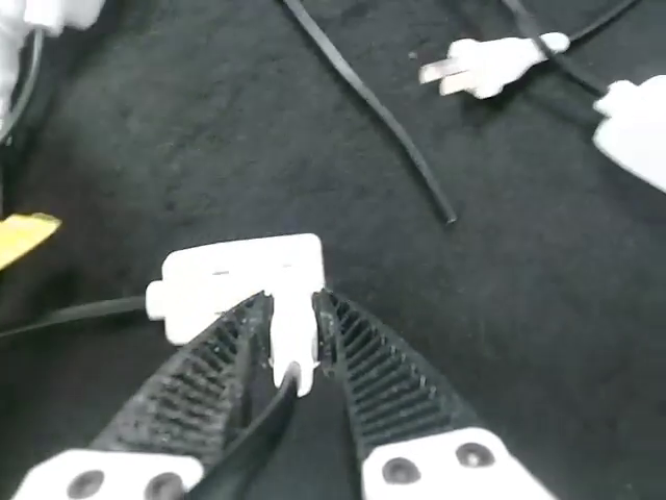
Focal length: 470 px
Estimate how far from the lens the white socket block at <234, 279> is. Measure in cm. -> Its depth is about 14.0 centimeters.
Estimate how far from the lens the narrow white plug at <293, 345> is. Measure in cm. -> Its depth is about 11.6 centimeters.
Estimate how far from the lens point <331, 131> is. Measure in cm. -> Its depth is about 17.3 centimeters.
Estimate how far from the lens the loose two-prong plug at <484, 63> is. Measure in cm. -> Its depth is about 16.2 centimeters.
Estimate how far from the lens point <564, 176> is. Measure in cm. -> Its depth is about 17.5 centimeters.
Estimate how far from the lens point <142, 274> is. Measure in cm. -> Its depth is about 16.4 centimeters.
